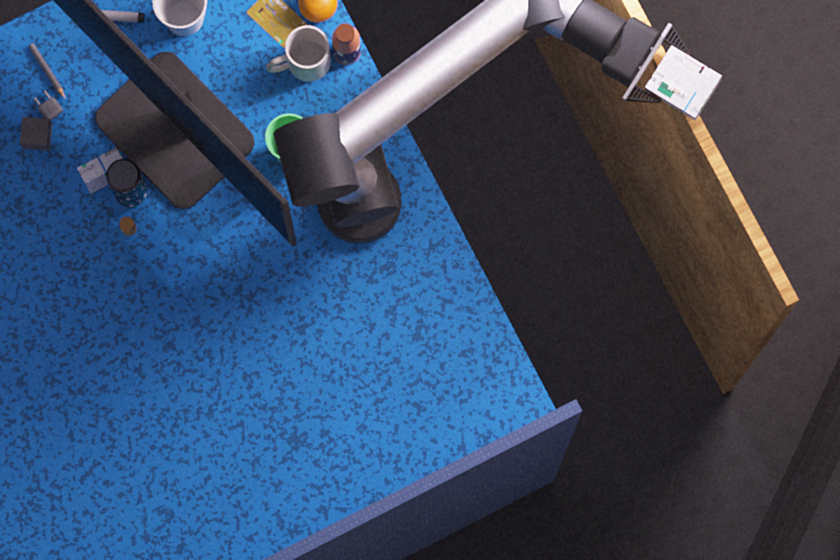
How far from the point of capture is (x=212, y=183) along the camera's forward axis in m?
5.090

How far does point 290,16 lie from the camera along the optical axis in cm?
514.4

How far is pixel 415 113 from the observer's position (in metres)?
4.729

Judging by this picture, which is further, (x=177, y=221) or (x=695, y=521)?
(x=695, y=521)

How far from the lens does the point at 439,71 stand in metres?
4.736

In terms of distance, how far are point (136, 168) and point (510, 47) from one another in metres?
1.168

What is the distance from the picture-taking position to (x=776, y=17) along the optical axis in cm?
594.2

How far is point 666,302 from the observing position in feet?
19.208

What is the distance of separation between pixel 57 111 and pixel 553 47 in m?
1.057

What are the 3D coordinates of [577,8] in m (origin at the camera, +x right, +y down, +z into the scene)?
(0.235, -0.407, 4.811)

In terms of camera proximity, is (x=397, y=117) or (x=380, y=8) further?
(x=380, y=8)

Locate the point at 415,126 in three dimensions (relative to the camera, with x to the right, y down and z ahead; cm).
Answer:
(-0.9, -28.2, 590.8)

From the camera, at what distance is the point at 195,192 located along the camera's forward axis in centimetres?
508.8

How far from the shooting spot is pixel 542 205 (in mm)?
5884

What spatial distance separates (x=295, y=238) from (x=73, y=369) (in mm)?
426

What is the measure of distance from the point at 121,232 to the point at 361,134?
58.2cm

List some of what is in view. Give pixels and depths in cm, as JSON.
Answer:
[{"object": "mug", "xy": [304, 54], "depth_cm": 513.1}, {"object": "charger", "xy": [49, 108], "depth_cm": 510.6}]

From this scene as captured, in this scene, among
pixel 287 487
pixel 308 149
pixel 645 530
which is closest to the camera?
pixel 308 149
